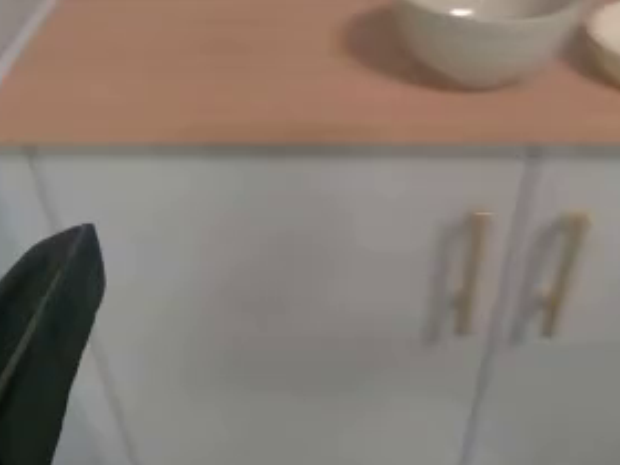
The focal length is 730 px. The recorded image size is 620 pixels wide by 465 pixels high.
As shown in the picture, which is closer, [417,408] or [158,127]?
[158,127]

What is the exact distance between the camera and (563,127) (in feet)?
1.693

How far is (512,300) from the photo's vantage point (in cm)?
65.5

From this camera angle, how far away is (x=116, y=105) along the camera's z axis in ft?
1.755

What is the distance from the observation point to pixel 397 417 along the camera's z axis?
0.793 meters

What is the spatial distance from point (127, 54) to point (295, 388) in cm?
37.9

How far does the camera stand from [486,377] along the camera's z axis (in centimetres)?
74.4

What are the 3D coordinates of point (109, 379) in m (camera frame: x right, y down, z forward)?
(-0.213, 0.157, 0.763)

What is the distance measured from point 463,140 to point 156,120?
0.220 m

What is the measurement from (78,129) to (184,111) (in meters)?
0.076

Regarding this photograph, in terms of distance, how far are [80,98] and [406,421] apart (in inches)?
19.32

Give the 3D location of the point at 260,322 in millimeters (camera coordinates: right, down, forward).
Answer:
(-47, 86, 691)

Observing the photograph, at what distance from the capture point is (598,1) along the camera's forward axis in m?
0.690

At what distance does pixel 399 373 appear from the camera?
741mm

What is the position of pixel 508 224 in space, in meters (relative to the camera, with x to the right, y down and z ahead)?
(0.162, -0.006, 0.589)

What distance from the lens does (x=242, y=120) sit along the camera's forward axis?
1.734ft

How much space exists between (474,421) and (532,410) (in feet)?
0.210

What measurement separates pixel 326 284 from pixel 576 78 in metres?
0.267

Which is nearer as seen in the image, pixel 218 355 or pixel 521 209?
pixel 521 209

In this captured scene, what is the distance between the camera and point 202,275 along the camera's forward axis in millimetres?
634
